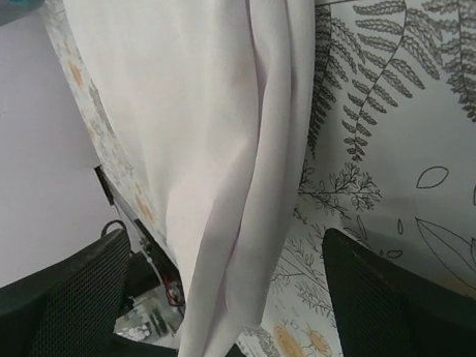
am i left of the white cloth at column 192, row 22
no
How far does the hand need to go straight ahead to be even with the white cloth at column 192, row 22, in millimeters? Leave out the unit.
54
